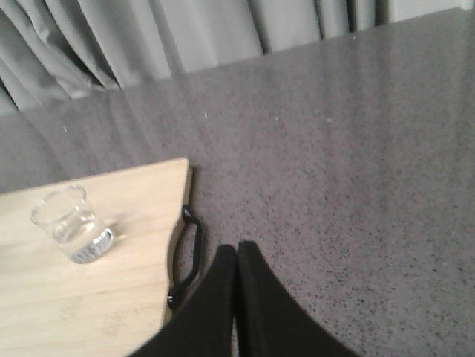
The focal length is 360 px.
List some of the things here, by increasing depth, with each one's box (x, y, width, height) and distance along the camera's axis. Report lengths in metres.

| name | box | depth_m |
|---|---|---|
| wooden tray | [0, 158, 191, 199] | 0.318 |
| gray curtain | [0, 0, 376, 114] | 0.666 |

